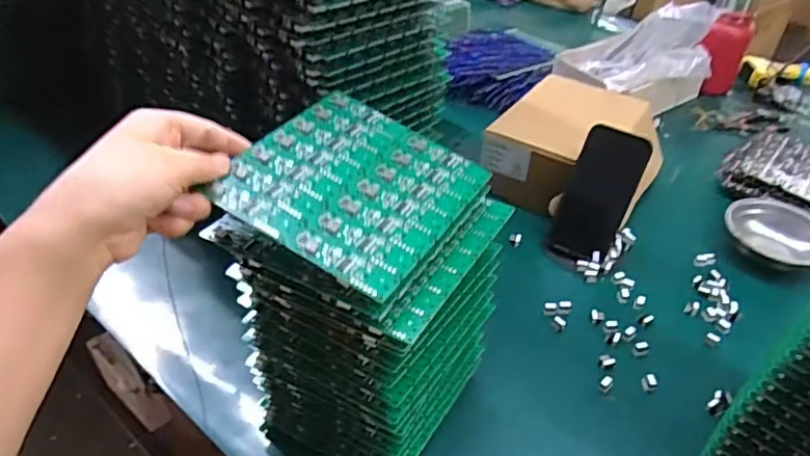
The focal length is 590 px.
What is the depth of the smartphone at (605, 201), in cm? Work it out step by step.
Opposite edges: (624, 131), (571, 259)
Physical span across the line of sight ≈ 16.0 cm
Span in pixels = √((624 − 571)² + (259 − 131)²) = 139 px
Depth = focal length × physical span / span in pixels = 590 × 16.0 / 139 = 67.9 cm
